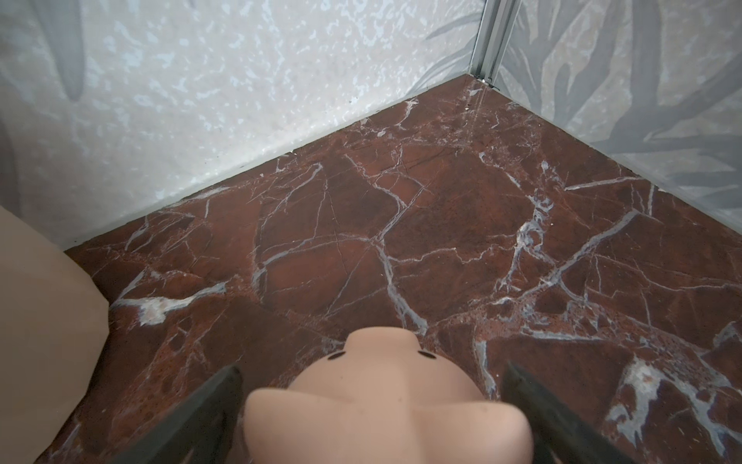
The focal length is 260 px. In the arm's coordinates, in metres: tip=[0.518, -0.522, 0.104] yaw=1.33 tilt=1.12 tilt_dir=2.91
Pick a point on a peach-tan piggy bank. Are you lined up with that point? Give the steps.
Peach-tan piggy bank: at (429, 416)
Where the gripper would land, going straight down: (372, 405)
Gap right in the image ≈ 0.018 m
Gap up in the image ≈ -0.013 m
Image right, in the arm's axes = (cos(yaw), sin(yaw)) = (cos(1.33), sin(1.33)) = (0.238, 0.971)
Image up, in the arm's axes = (-sin(yaw), cos(yaw)) = (-0.971, 0.238)
Move = gap right × image right + gap up × image up = 0.018 × (0.238, 0.971) + (-0.013) × (-0.971, 0.238) = (0.017, 0.014) m
New position = tip + move = (0.518, -0.522) + (0.017, 0.014) = (0.535, -0.508) m
Distance to move = √(0.017² + 0.014²) = 0.022 m
Lined up (within 0.02 m)? 0.022 ≥ 0.02, so no
